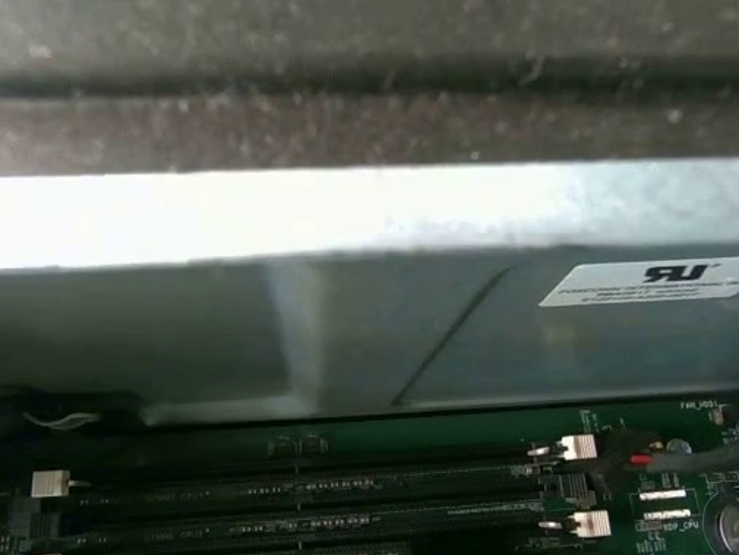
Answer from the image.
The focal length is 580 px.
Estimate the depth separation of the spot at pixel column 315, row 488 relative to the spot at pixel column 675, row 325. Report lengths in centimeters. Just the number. 6.0
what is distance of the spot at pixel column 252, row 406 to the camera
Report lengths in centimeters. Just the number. 16.0
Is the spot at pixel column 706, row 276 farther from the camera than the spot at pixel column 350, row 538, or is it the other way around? spot at pixel column 350, row 538
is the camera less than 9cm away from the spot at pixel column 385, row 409 no
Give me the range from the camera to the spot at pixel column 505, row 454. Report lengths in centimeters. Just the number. 17.1
